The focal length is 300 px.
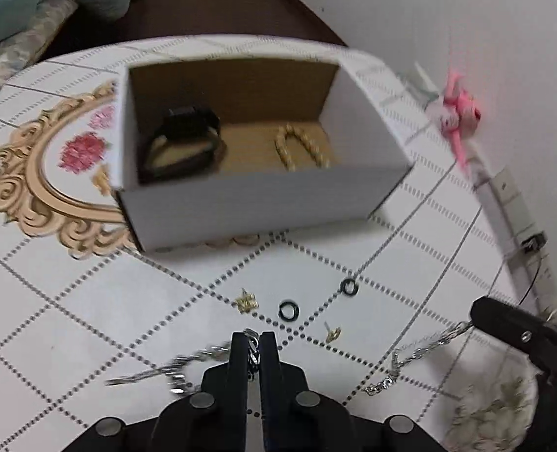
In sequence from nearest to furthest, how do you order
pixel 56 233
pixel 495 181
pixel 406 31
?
pixel 56 233
pixel 495 181
pixel 406 31

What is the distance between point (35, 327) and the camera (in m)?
0.139

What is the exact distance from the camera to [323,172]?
6.35 inches

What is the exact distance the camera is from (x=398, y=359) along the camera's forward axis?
7.40 inches

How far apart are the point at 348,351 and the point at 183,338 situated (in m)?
0.107

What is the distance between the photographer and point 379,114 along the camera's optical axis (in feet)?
0.662

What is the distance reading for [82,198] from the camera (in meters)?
0.193

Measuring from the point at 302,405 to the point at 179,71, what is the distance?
0.727 ft

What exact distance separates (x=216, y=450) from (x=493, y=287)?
0.987 feet

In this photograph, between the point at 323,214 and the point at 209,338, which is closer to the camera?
the point at 209,338

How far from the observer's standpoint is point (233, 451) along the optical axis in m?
0.059

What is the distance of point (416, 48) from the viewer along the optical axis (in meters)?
0.844

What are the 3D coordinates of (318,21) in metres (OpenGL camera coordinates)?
(0.248, 1.152, -1.390)

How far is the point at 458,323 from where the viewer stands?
215 millimetres

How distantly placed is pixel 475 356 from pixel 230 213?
0.776 ft

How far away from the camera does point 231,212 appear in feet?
0.571

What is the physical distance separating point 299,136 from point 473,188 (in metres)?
0.764

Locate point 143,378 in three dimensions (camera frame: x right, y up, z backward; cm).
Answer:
(-7.8, -8.8, -14.6)

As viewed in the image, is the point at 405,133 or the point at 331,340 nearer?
the point at 331,340

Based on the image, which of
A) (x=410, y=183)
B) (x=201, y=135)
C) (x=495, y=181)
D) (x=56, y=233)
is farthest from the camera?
(x=495, y=181)

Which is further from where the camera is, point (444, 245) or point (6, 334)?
point (444, 245)

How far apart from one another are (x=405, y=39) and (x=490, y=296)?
1.020 m

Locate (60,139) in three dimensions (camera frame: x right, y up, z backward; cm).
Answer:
(-19.5, 8.7, -21.5)
